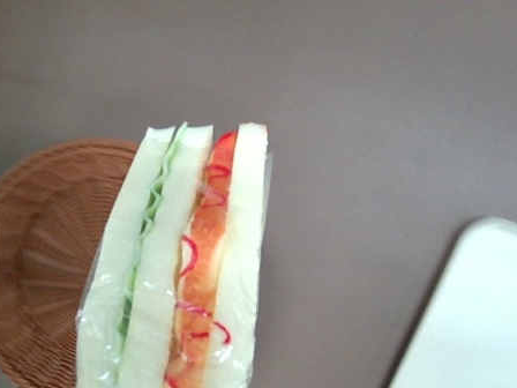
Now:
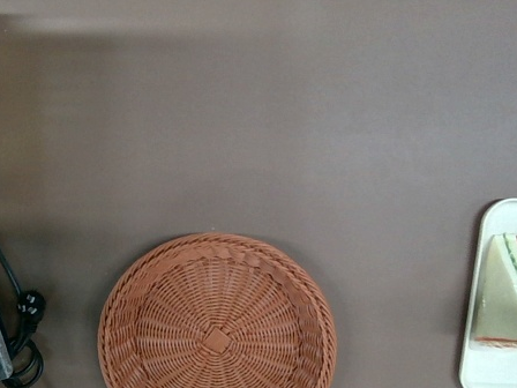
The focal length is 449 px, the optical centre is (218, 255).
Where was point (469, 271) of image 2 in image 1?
[427, 293]
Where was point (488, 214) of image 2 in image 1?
[470, 229]
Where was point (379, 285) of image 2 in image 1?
[320, 277]
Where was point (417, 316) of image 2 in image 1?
[352, 327]
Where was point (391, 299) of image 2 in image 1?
[329, 297]
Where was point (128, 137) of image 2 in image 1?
[81, 6]
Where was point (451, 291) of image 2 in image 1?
[400, 310]
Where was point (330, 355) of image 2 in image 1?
hidden
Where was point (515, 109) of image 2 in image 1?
out of view
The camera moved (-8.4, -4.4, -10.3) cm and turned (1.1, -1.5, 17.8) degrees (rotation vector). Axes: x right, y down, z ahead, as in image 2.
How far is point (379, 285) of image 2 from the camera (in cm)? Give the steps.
In image 1: (320, 277)
Lens distortion: small
Corrected for the turn = (320, 277) rotated by (-1.1, 1.5, -17.8) degrees = (335, 251)
Shift in x = 335 − 379 = -44 px
Pixels from centre = 335 − 218 = 117 px
Depth = (focal length × move right − pixels from centre × move ahead) ÷ shift = (449 × (-8.4) − 117 × (-10.3)) ÷ (-44) = (-3771.6 − (-1205.1)) ÷ (-44) = -2566.5 ÷ (-44) = 58.3 cm
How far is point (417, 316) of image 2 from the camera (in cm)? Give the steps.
In image 1: (352, 327)
Lens distortion: small
Corrected for the turn = (352, 327) rotated by (-1.1, 1.5, -17.8) degrees = (382, 290)
Shift in x = 382 − 417 = -35 px
Pixels from centre = 382 − 218 = 164 px
Depth = (focal length × move right − pixels from centre × move ahead) ÷ shift = (449 × (-8.4) − 164 × (-10.3)) ÷ (-35) = (-3771.6 − (-1689.2)) ÷ (-35) = -2082.4 ÷ (-35) = 59.5 cm
